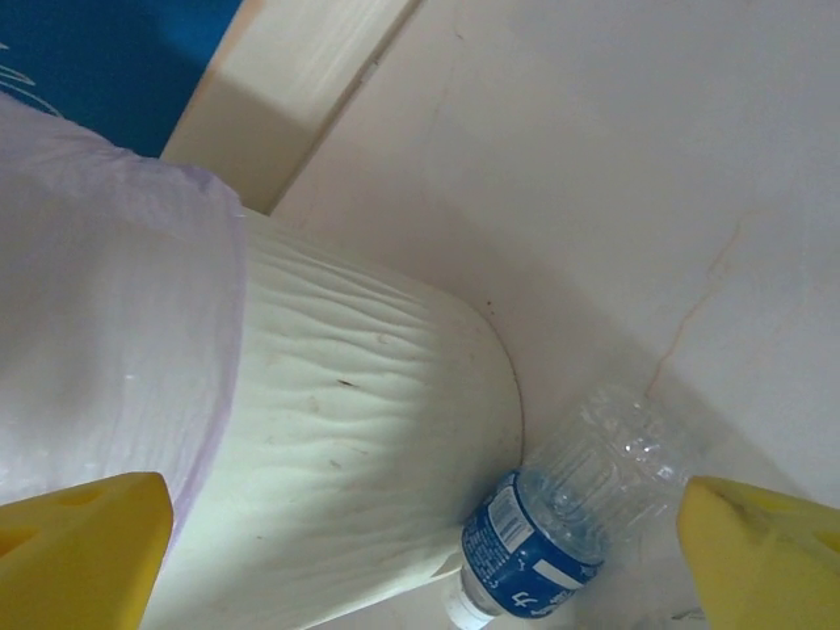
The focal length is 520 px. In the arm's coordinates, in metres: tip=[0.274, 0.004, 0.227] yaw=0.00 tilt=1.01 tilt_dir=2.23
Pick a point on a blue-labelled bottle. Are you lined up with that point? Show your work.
Blue-labelled bottle: pixel (608, 471)
Going straight down, the gripper lands at: (740, 474)
Error right in the picture ≈ -0.038 m
Error up in the picture ≈ 0.001 m
Picture right, in the arm's axes = (cos(yaw), sin(yaw)) = (cos(0.00), sin(0.00)) = (1.000, 0.000)
Picture up, in the arm's axes = (-sin(yaw), cos(yaw)) = (0.000, 1.000)
Move = error right × picture right + error up × picture up = -0.038 × (1.000, 0.000) + 0.001 × (0.000, 1.000) = (-0.038, 0.001) m
Goal = tip + move = (0.274, 0.004) + (-0.038, 0.001) = (0.236, 0.005) m
Distance to move = √((-0.038)² + 0.001²) = 0.038 m
Lined up (within 0.02 m)? 0.038 ≥ 0.02, so no
